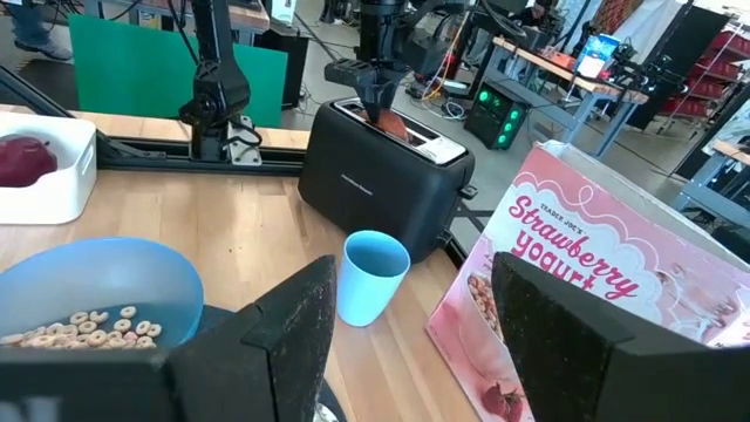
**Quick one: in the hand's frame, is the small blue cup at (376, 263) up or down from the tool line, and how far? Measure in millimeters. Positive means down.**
176

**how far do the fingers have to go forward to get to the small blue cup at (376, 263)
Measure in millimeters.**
325

